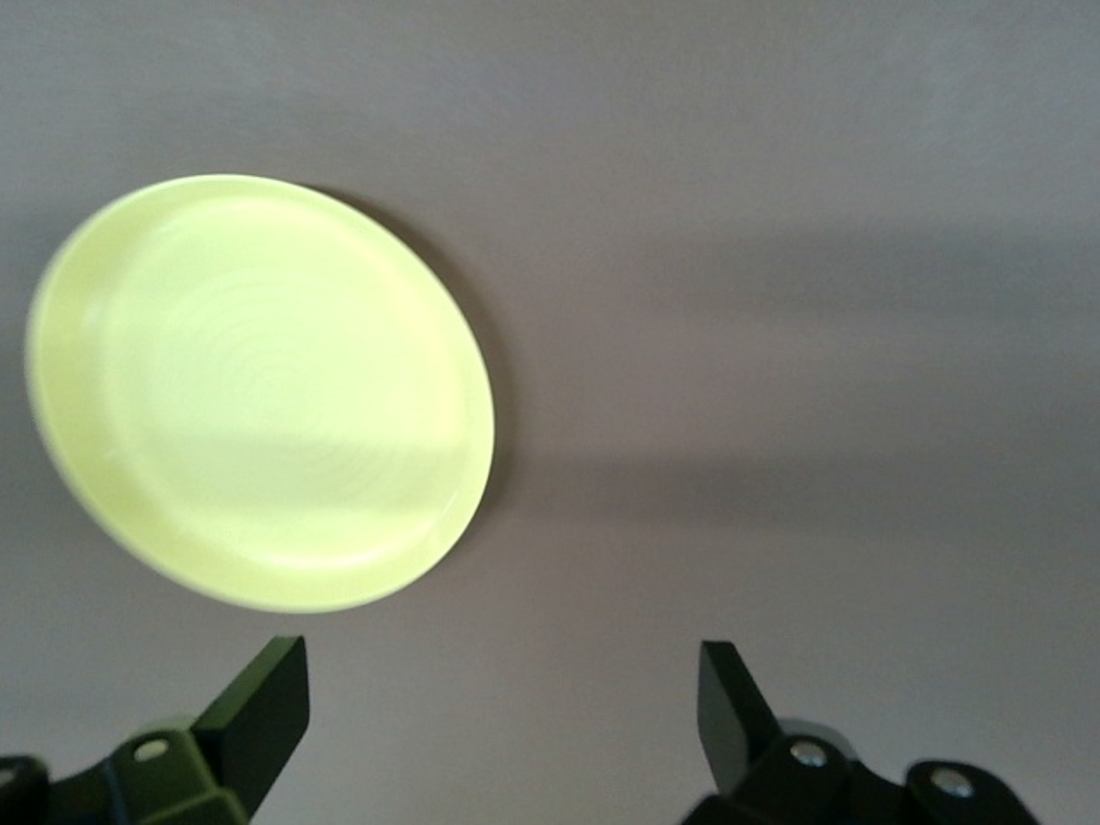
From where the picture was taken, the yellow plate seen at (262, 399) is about 278mm away.
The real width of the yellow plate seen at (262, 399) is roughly 189mm.
